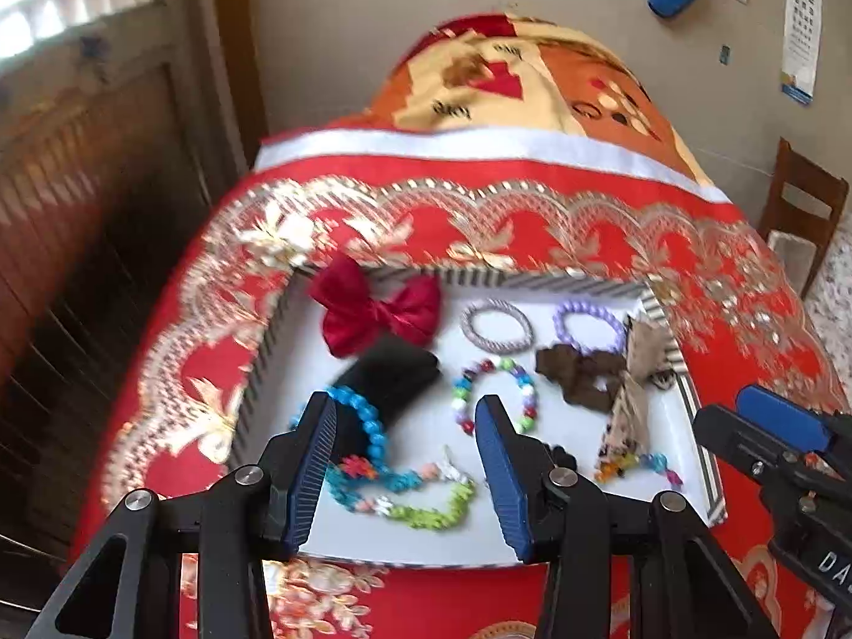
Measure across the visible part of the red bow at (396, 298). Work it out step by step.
Actual size ≈ 9.4 cm
Edges: (325, 308), (440, 292)
Size in the image = √((440 − 325)² + (308 − 292)²) = 116 px
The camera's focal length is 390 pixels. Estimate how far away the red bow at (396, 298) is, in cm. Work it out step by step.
Distance from the camera = focal length × actual size ÷ size in the image = 390 × 9.4 ÷ 116 = 31.6 cm
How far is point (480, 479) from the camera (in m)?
0.234
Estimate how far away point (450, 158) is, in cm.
43.2
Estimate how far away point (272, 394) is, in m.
0.266
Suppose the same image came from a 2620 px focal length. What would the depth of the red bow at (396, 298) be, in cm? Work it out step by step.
Distance from the camera = focal length × actual size ÷ size in the image = 2620 × 9.4 ÷ 116 = 212.3 cm
